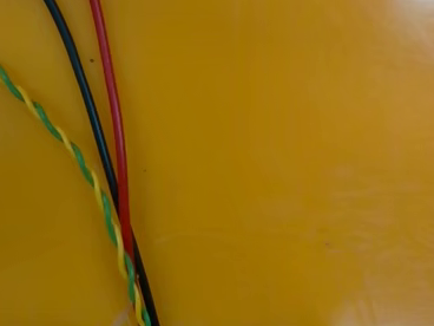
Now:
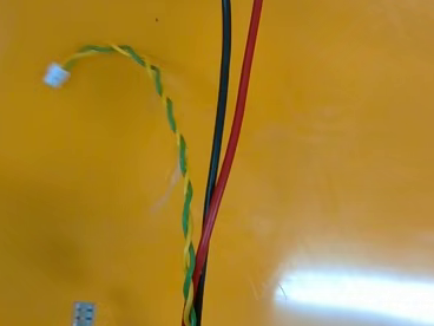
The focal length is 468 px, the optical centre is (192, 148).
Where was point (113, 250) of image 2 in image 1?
out of view
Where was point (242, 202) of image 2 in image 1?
[237, 315]
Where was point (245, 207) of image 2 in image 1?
[242, 321]
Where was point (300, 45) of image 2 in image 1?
[296, 78]
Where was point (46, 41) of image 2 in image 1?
out of view
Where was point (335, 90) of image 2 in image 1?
[354, 140]
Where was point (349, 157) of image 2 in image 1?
[386, 237]
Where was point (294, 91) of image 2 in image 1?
[295, 145]
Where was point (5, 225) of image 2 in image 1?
out of view
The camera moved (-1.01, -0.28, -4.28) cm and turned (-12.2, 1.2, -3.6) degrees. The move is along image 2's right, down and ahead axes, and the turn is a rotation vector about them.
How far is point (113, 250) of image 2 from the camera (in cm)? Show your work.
Same point in image 1: out of view, so can't triangulate
Depth ≈ 16.0 cm
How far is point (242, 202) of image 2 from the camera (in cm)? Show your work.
Same point in image 1: (237, 315)
Lens distortion: small
Corrected for the turn = (237, 315) rotated by (12.2, -1.2, 3.6) degrees = (218, 211)
Shift in x = 218 - 242 = -24 px
Pixels from centre = 218 - 192 = 26 px
Depth = (focal length * move right - pixels from centre * move ahead) / shift = (468 * (-1.01) - 26 * (-4.28)) / (-24) = (-472.68 - (-111.28)) / (-24) = -361.4 / (-24) = 15.1 cm
